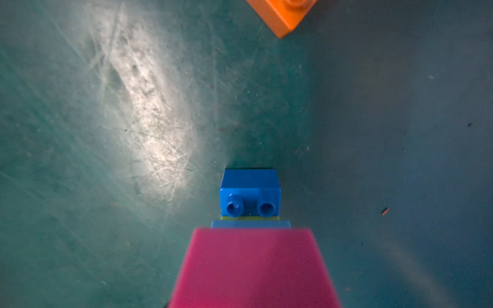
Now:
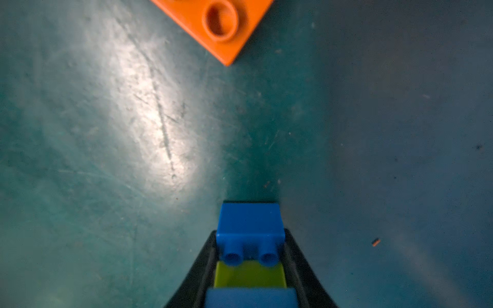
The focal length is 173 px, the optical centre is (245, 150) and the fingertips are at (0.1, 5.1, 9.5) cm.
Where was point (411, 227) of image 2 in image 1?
[414, 196]
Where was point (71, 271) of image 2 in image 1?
[101, 236]
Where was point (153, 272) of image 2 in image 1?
[182, 239]
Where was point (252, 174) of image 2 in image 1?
[285, 140]
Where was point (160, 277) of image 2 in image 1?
[186, 245]
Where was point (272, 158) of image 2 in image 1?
[304, 125]
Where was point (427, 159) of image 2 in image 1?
[429, 133]
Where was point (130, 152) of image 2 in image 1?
[182, 112]
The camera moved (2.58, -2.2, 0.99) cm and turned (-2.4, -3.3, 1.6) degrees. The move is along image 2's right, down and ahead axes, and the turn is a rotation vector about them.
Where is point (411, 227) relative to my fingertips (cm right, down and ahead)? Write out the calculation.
Same point in image 1: (414, 196)
Lens distortion: small
Corrected for the turn = (414, 196) rotated by (2.4, 3.3, -1.6) degrees = (434, 186)
Parallax in y = 186 - 227 = -41 px
Pixels from centre = 186 - 150 = 36 px
Depth = (focal length * move down - pixels from centre * move ahead) / parallax = (173 * (-2.2) - 36 * 0.99) / (-41) = (-380.6 - 35.64) / (-41) = -416.24 / (-41) = 10.2 cm
Right of the camera ≈ 9.8 cm
Down from the camera ≈ 4.3 cm
From the fingertips = (right, down, depth) - fingertips = (9.8, 4.3, 10.2) - (0.1, 5.1, 9.5) = (9.7, -0.8, 0.7) cm
If I closed now, would that point be between the fingertips? no
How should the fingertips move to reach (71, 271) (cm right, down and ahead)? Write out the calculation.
Same point in image 1: (101, 236)
Lens distortion: small
Corrected for the turn = (101, 236) rotated by (2.4, 3.3, -1.6) degrees = (122, 227)
Parallax in x = 122 - 71 = 51 px
Pixels from centre = 122 - 245 = -123 px
Depth = (focal length * move right - pixels from centre * move ahead) / parallax = (173 * 2.58 - (-123) * 0.99) / 51 = (446.34 - (-121.77)) / 51 = 568.11 / 51 = 11.1 cm
Right of the camera ≈ -11.2 cm
Down from the camera ≈ 7.3 cm
From the fingertips = (right, down, depth) - fingertips = (-11.2, 7.3, 11.1) - (0.1, 5.1, 9.5) = (-11.3, 2.2, 1.6) cm
If I closed now, would that point be between the fingertips? no
